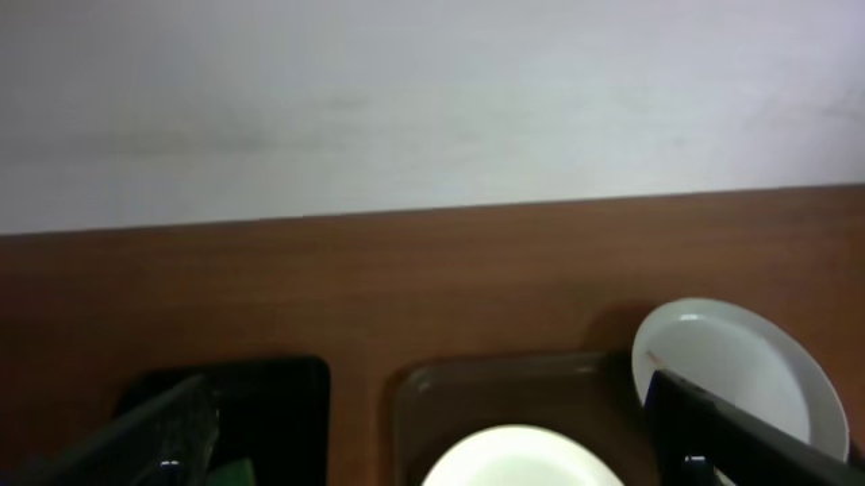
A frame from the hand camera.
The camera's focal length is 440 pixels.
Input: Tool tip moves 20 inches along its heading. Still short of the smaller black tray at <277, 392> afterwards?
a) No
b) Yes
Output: a
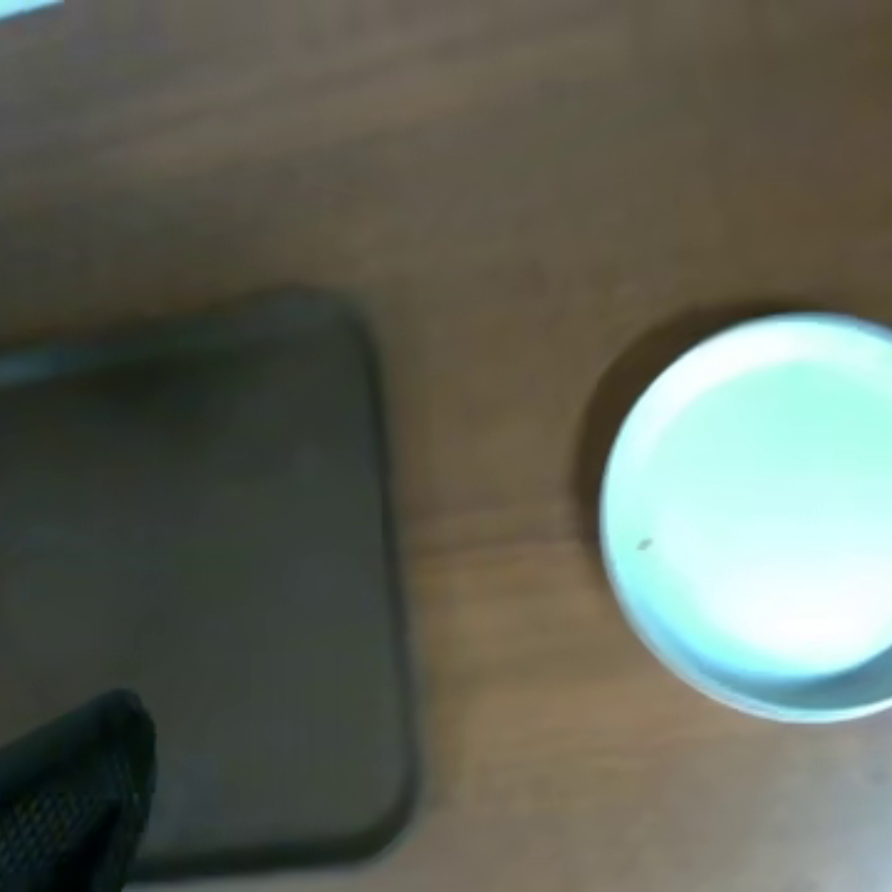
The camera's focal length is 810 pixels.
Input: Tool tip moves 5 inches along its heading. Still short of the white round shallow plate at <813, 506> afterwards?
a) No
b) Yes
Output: b
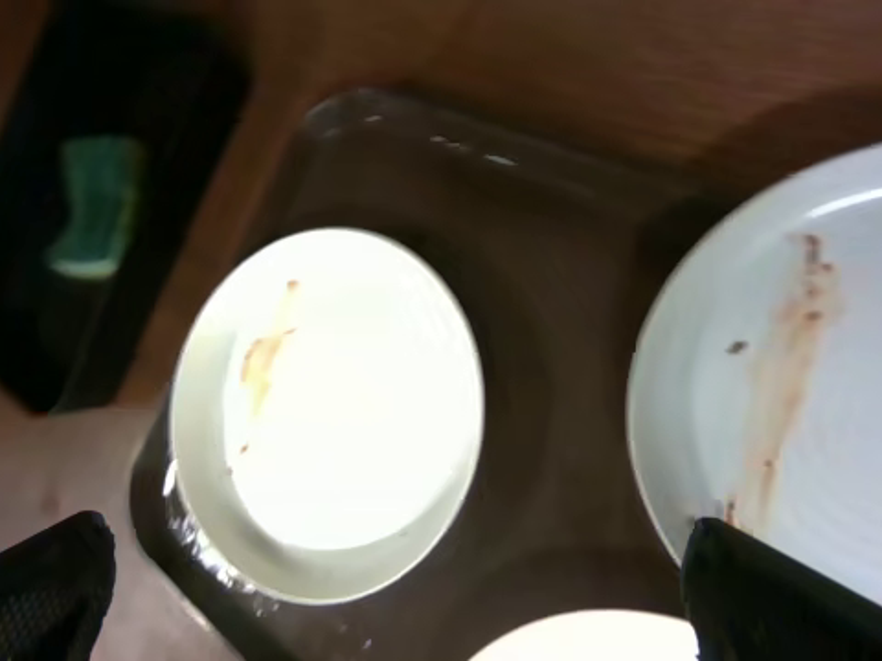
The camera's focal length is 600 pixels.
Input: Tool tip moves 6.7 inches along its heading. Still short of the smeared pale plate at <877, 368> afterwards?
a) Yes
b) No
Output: b
